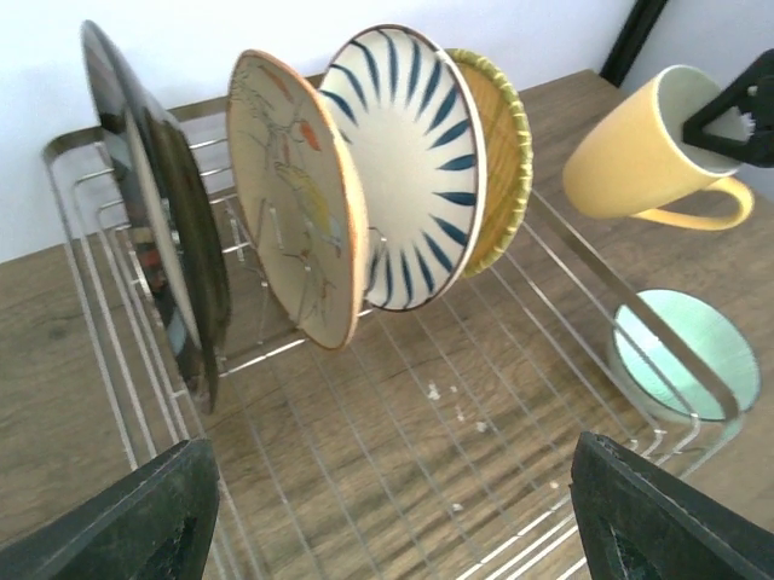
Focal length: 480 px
(1) If the robot picked up the woven yellow plate @ (501, 109) and carried it over to the small mint-green bowl @ (694, 320), would it move up or down in the image?
Solution: down
(2) Would the fingertips stop short of being level with the small mint-green bowl @ (694, 320) if the gripper moved 20 centimeters the way it points? Yes or no?
Solution: yes
(3) With the woven yellow plate @ (501, 109) fixed, is moving the gripper to the right what it would take to align them? Yes or no?
Solution: yes
